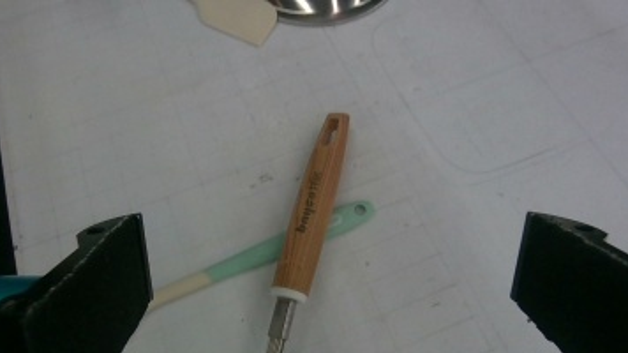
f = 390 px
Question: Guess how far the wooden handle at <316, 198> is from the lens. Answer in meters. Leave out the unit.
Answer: 0.216

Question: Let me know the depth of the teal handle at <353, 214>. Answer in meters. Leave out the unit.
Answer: 0.232

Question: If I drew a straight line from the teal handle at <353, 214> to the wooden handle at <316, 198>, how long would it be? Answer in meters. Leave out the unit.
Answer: 0.030

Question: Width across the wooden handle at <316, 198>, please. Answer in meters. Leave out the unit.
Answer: 0.021

